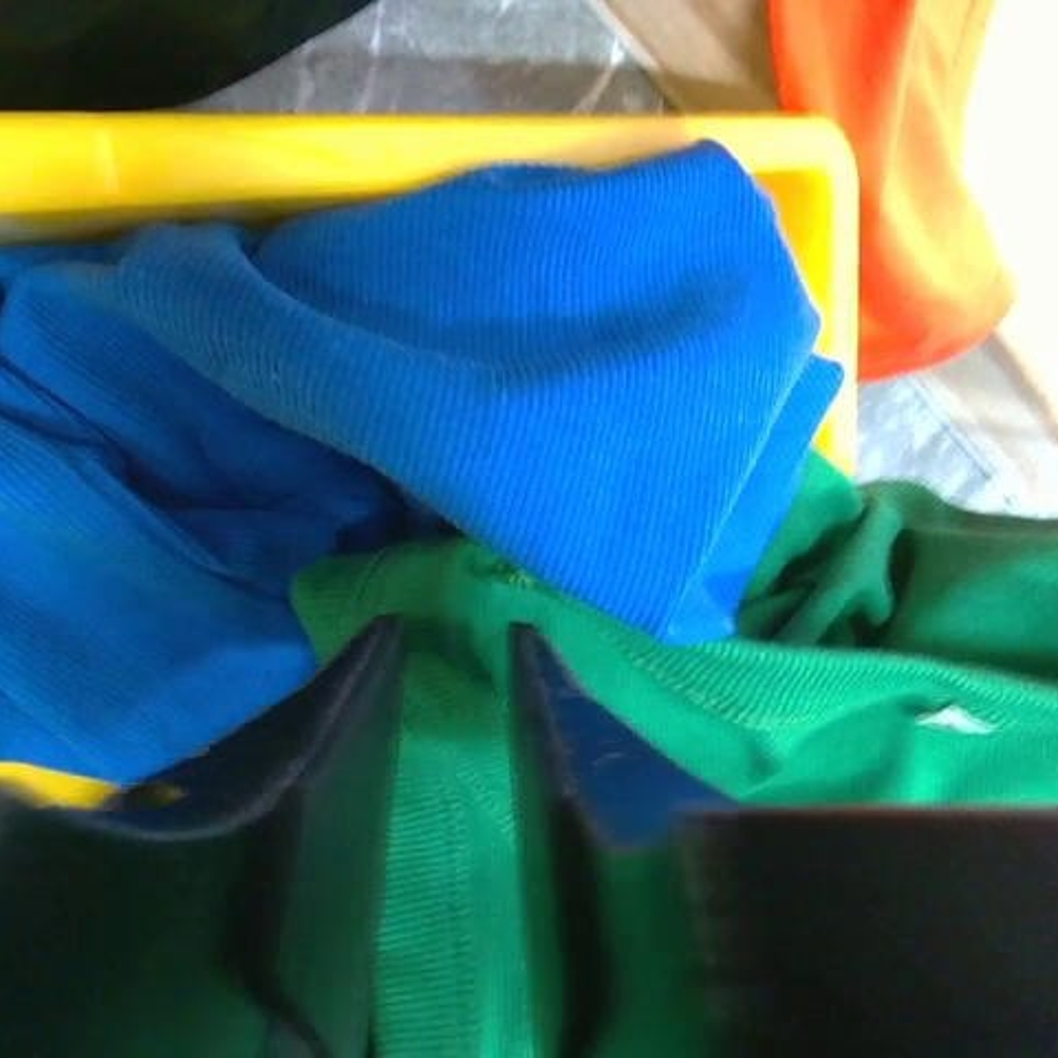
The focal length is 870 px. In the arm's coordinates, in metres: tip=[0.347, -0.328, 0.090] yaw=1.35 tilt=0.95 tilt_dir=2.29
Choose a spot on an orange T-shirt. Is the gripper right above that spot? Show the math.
Orange T-shirt: pixel (884, 67)
Spot straight below the gripper: (416, 623)
Gap right in the image: about 0.130 m
Gap up in the image: about 0.123 m
Image right, in the arm's axes = (cos(yaw), sin(yaw)) = (cos(1.35), sin(1.35)) = (0.219, 0.976)
Image up, in the arm's axes = (-sin(yaw), cos(yaw)) = (-0.976, 0.219)
Move = gap right * image right + gap up * image up = 0.130 * (0.219, 0.976) + 0.123 * (-0.976, 0.219) = (-0.092, 0.154) m
New position = tip + move = (0.347, -0.328) + (-0.092, 0.154) = (0.255, -0.174) m
Distance to move = sqrt((-0.092)^2 + 0.154^2) = 0.179 m
Lined up (within 0.02 m)? 0.179 >= 0.02, so no
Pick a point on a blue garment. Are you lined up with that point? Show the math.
Blue garment: pixel (78, 457)
Spot straight below the gripper: (416, 623)
Gap right in the image: about -0.049 m
Gap up in the image: about 0.030 m
Image right, in the arm's axes = (cos(yaw), sin(yaw)) = (cos(1.35), sin(1.35)) = (0.219, 0.976)
Image up, in the arm's axes = (-sin(yaw), cos(yaw)) = (-0.976, 0.219)
Move = gap right * image right + gap up * image up = -0.049 * (0.219, 0.976) + 0.030 * (-0.976, 0.219) = (-0.040, -0.041) m
New position = tip + move = (0.347, -0.328) + (-0.040, -0.041) = (0.307, -0.369) m
Distance to move = sqrt((-0.040)^2 + (-0.041)^2) = 0.057 m
Lined up (within 0.02 m)? 0.057 >= 0.02, so no
